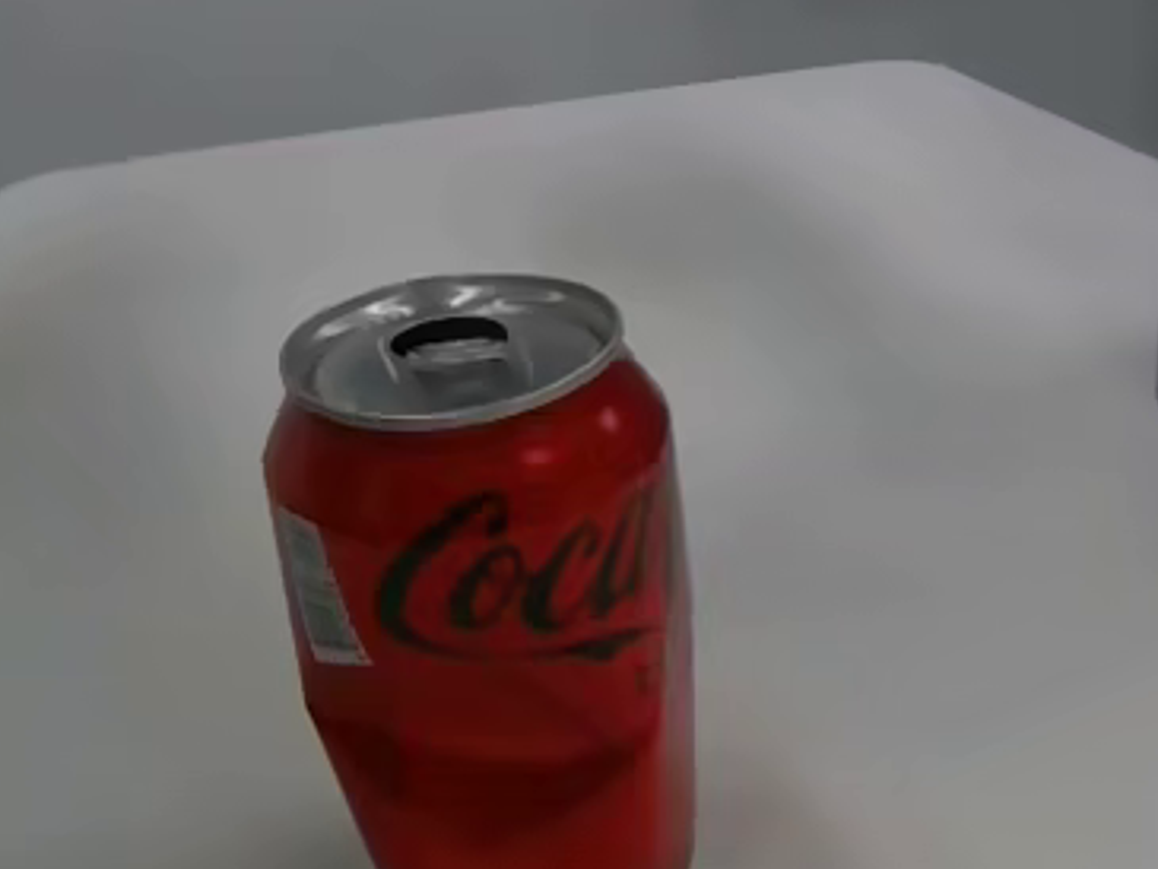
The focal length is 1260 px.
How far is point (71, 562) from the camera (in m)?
0.373
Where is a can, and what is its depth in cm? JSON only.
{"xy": [480, 547], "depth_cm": 18.3}
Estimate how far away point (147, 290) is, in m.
0.574
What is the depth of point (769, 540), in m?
0.375
